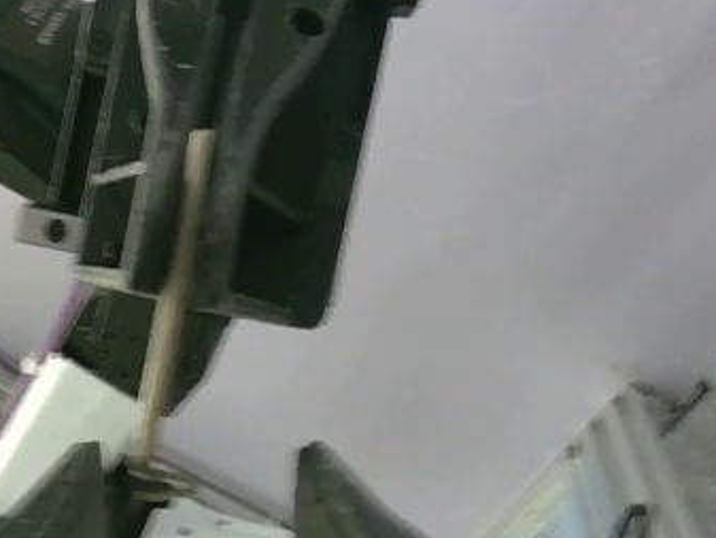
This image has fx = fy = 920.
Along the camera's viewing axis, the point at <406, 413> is 81.4 cm out.
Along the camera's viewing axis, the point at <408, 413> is 81.4 cm out.
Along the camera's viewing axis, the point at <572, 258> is 75.1 cm out.
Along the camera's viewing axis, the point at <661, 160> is 71.8 cm out.
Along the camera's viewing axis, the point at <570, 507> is 76.2 cm out.
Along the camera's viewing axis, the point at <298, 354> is 79.4 cm out.
